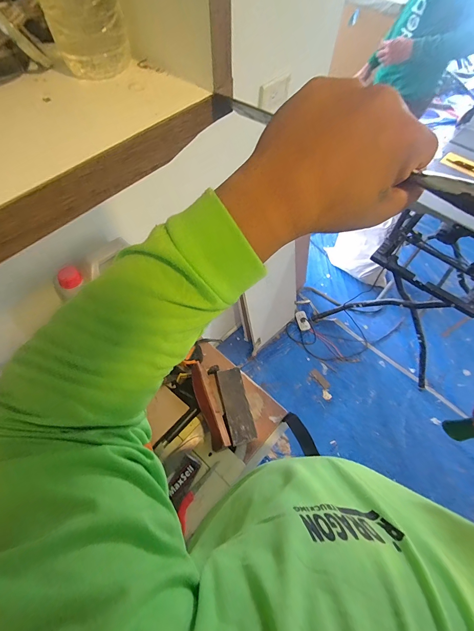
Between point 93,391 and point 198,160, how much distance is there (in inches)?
26.70

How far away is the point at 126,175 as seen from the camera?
231 mm

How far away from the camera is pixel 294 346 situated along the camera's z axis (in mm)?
1767

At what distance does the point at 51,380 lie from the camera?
190 mm

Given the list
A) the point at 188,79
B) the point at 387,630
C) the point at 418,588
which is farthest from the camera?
the point at 188,79

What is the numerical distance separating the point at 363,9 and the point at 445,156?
3.995ft

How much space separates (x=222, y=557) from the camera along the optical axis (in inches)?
7.76

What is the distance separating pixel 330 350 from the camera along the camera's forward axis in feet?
5.742

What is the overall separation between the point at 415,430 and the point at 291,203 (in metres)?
1.690

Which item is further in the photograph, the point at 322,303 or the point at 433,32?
the point at 322,303

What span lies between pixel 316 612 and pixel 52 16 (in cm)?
40.6

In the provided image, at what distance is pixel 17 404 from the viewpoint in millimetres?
189

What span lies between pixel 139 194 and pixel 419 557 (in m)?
0.768

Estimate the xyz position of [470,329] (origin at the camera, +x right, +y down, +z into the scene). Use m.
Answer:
(1.316, 0.076, 1.734)

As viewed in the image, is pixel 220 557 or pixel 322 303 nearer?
pixel 220 557

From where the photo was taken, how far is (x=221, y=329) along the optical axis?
173.6 centimetres

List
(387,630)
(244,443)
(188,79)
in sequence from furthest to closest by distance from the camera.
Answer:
(244,443) > (188,79) > (387,630)

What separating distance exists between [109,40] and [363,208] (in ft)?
0.776

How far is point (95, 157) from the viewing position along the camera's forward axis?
0.673 ft

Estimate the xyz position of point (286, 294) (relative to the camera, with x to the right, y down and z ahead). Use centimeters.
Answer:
(26.8, -11.4, 165.2)

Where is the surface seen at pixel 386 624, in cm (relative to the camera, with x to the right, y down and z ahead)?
(7.2, 15.0, 14.9)

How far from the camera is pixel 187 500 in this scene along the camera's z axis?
2.087ft

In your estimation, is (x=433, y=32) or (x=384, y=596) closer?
(x=384, y=596)
